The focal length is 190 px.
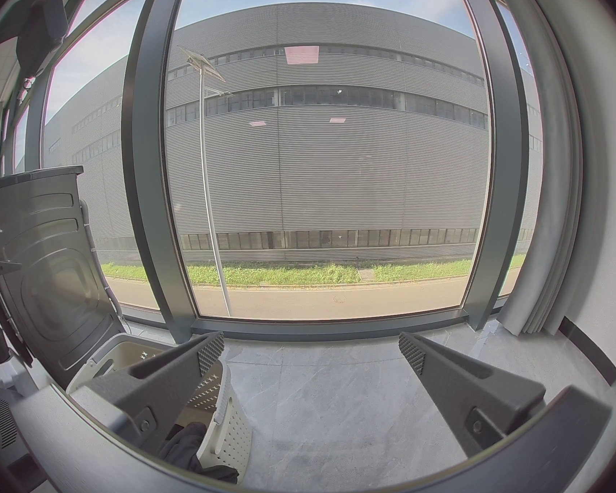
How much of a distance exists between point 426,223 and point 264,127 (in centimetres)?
74.3

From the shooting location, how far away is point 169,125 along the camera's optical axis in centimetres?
56.1

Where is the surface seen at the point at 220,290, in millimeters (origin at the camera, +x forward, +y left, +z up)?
(819, 404, -206)

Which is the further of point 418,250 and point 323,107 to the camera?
point 418,250

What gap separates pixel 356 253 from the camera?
2.497ft

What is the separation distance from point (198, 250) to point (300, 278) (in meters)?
0.463

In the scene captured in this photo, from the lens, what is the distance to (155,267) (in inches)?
23.47

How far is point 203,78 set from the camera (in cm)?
49.8

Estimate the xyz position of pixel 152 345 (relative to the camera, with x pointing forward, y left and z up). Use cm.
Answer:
(37.5, 40.9, -26.6)

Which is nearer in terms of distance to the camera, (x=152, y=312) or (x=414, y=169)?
(x=414, y=169)

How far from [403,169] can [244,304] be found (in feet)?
2.950

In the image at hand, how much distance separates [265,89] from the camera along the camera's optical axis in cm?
53.3

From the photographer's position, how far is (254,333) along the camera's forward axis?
79.9 cm

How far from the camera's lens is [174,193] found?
66.3cm

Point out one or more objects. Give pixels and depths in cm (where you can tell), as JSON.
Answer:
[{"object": "pale curtain", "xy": [576, 180]}, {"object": "slim street lamp pole", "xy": [205, 180], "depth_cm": 64.7}]

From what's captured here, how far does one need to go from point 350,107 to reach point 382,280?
71.4 centimetres

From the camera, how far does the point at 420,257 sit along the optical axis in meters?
0.772
